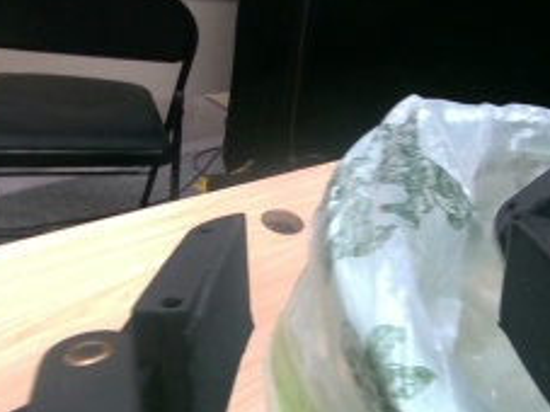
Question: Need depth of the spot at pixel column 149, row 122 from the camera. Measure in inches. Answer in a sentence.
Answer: The depth of the spot at pixel column 149, row 122 is 50.8 in.

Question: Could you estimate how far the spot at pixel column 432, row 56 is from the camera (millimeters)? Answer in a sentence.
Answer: The estimated depth of the spot at pixel column 432, row 56 from the camera is 1442 mm.

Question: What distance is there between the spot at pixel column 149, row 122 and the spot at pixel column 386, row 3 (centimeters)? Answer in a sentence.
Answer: The distance of the spot at pixel column 149, row 122 from the spot at pixel column 386, row 3 is about 77.1 cm.

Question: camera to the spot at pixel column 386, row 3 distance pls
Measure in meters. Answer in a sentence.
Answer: The depth of the spot at pixel column 386, row 3 is 1.522 m.

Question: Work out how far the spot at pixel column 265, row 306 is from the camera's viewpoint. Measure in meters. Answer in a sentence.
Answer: From the viewpoint of this photo, the spot at pixel column 265, row 306 is 0.475 m away.

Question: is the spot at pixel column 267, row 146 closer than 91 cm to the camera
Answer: no

